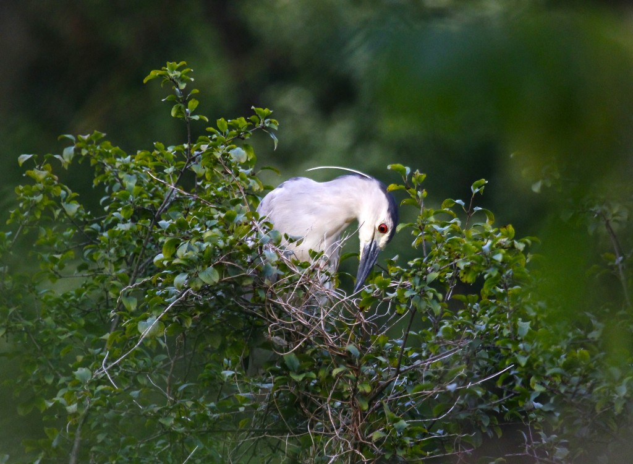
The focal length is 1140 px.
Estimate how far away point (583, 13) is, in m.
0.693
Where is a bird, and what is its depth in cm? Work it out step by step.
Location: (333, 216)
Edge pixels: (257, 208), (396, 224)
Size in the image = sqrt((396 - 257)^2 + (224 - 208)^2) = 140 px
Physical size: about 18.5 cm
Depth = focal length * physical size / size in the image = 1140 * 18.5 / 140 = 150.6 cm
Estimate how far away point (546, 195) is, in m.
0.718
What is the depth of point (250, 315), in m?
1.099
